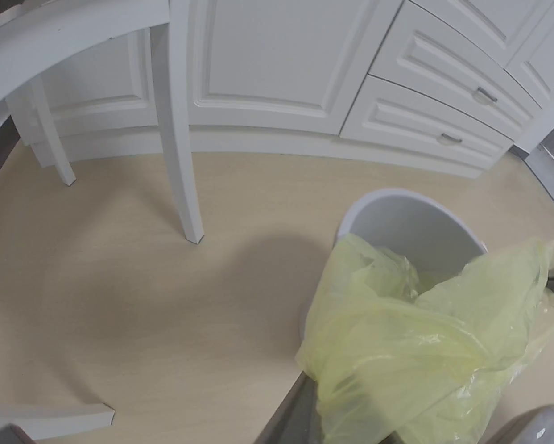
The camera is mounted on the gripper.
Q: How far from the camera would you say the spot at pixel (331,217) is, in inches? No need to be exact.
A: 21 inches.
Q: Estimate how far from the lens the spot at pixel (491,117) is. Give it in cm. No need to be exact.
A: 53 centimeters.
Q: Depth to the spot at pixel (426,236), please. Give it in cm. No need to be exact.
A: 27 centimeters.
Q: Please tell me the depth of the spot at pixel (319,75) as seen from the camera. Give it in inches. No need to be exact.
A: 18 inches.
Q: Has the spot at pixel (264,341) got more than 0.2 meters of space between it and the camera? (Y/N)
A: Y.
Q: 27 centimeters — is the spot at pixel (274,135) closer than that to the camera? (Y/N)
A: N.
